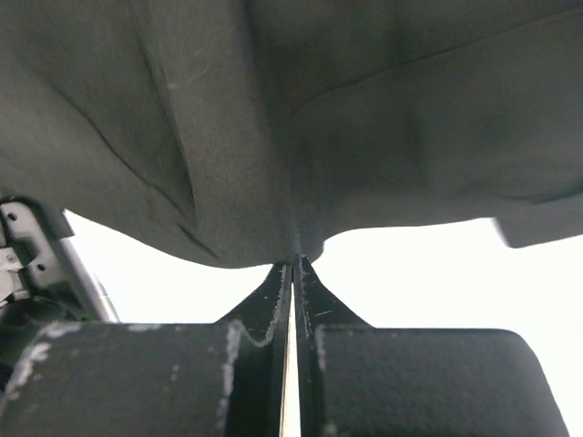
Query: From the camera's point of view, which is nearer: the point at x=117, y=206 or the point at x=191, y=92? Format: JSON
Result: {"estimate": "point at x=191, y=92"}
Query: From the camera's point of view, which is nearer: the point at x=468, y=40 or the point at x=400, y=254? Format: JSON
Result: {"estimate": "point at x=468, y=40"}
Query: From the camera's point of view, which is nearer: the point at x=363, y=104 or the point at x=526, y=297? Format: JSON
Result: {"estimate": "point at x=363, y=104"}
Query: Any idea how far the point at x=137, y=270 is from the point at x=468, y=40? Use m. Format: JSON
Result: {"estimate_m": 0.256}
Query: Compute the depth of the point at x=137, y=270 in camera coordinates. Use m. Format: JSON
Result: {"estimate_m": 0.262}
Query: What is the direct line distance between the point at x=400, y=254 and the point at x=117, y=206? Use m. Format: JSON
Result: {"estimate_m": 0.190}
